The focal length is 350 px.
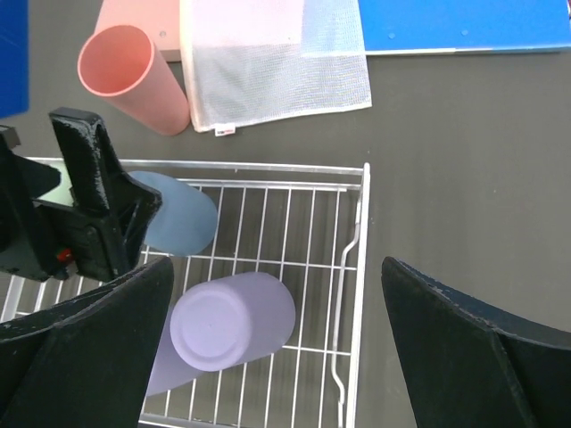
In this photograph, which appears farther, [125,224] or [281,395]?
[281,395]

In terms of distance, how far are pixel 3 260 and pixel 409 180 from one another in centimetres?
38.2

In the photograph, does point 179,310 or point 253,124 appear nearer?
point 179,310

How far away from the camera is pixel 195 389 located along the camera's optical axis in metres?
0.403

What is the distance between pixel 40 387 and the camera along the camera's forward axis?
68 millimetres

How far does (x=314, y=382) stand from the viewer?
382 millimetres

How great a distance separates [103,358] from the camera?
0.092 m

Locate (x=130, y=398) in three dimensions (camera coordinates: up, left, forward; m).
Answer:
(-0.056, 0.048, 0.108)

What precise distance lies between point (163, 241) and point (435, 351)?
0.914 feet

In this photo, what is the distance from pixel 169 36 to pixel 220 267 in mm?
329

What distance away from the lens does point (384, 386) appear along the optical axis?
0.371m

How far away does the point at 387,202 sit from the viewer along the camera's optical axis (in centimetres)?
41.2

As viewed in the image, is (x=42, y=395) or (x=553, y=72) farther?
(x=553, y=72)

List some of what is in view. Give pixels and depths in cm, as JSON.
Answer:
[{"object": "lavender cup", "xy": [232, 321], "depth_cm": 24.0}]

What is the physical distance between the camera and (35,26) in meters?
0.560

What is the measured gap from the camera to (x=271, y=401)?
386 millimetres

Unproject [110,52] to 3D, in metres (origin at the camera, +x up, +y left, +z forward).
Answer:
(0.186, 0.198, 0.390)

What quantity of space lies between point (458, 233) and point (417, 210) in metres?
0.050
